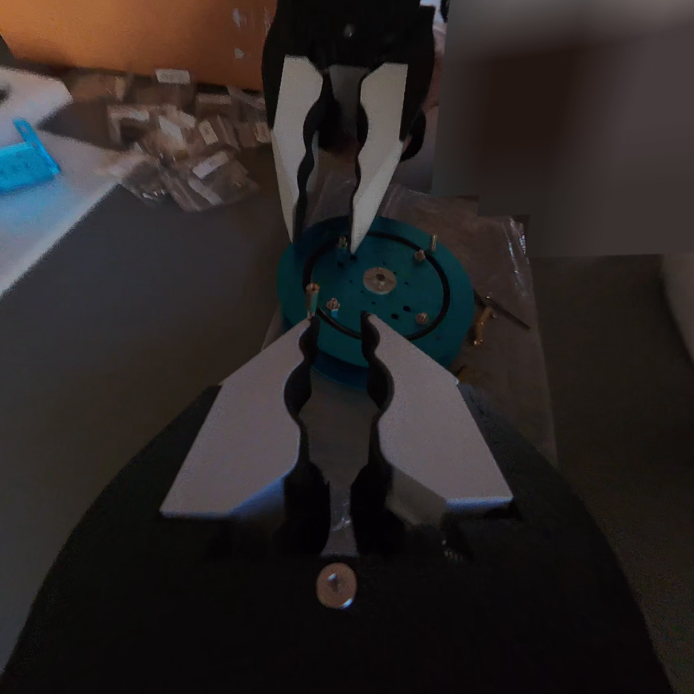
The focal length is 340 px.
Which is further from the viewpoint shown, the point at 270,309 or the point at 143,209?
the point at 143,209

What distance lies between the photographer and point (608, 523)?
0.172 m

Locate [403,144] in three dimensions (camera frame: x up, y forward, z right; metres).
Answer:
(0.113, 0.190, 0.031)

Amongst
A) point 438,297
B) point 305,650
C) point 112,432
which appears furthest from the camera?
point 438,297

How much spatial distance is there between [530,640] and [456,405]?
50 mm

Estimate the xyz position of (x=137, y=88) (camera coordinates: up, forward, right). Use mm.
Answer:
(252, 330, -204)

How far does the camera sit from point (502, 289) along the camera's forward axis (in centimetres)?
25.1

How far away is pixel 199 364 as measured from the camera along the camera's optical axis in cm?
19.0

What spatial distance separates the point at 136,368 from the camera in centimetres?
18.4

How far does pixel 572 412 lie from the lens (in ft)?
0.668

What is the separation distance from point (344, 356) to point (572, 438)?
0.462ft

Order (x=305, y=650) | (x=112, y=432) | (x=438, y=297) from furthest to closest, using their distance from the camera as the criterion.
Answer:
(x=438, y=297)
(x=112, y=432)
(x=305, y=650)

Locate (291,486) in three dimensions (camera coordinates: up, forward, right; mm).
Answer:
(-29, 70, -12)

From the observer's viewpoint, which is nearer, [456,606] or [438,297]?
[456,606]

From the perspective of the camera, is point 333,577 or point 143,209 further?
point 143,209

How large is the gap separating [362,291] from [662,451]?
19.8 cm

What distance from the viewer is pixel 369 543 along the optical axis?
0.152 metres

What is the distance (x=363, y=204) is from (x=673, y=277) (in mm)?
271

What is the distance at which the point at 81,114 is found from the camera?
0.970ft

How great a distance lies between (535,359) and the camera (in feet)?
0.724

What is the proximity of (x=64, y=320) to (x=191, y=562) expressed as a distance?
200 millimetres

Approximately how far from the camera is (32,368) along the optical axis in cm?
17.6

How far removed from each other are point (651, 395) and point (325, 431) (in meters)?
0.210
